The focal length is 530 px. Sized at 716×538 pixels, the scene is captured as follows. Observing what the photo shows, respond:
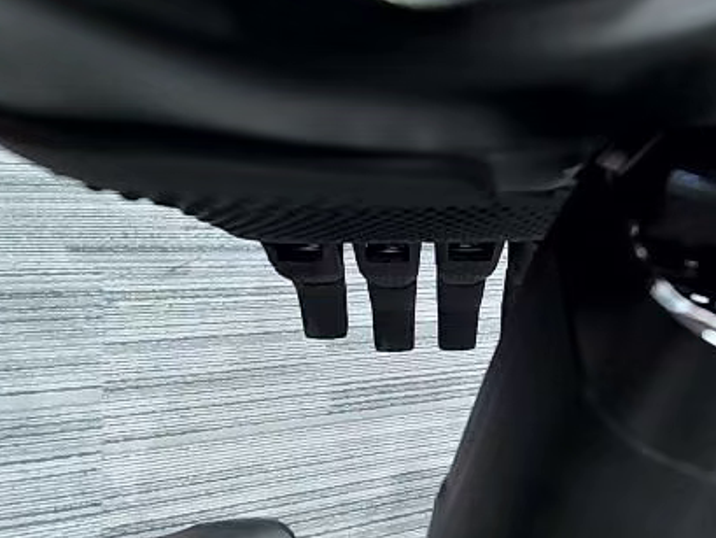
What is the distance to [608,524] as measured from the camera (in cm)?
5.7

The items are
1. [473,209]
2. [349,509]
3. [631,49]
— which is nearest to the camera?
[631,49]

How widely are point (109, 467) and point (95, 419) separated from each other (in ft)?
0.169

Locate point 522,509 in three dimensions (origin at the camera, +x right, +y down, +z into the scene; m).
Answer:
(0.021, 0.031, 0.064)

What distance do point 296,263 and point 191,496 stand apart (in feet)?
1.786

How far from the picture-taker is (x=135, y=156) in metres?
0.066

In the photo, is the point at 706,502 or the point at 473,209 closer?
the point at 706,502

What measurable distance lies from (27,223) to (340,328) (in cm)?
57.7

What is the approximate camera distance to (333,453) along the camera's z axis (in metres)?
0.631

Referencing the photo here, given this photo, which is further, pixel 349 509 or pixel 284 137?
pixel 349 509

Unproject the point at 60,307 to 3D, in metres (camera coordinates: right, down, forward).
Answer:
(-0.312, 0.043, 0.624)

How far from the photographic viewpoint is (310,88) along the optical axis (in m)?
0.056

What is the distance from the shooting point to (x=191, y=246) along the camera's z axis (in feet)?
2.155

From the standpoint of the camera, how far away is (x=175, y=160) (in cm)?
6.6

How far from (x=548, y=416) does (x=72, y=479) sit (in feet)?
2.103

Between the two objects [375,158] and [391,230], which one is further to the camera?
[391,230]

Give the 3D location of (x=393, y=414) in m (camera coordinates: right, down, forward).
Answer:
(0.044, 0.181, 0.653)

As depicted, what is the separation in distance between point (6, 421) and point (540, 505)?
0.658 meters

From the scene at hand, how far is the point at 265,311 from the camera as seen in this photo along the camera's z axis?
652 mm

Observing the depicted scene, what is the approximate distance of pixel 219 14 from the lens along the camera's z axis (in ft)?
0.169

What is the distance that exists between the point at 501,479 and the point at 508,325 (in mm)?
21

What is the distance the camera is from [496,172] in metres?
0.062

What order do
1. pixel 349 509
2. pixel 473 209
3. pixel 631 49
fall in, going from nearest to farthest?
pixel 631 49 < pixel 473 209 < pixel 349 509
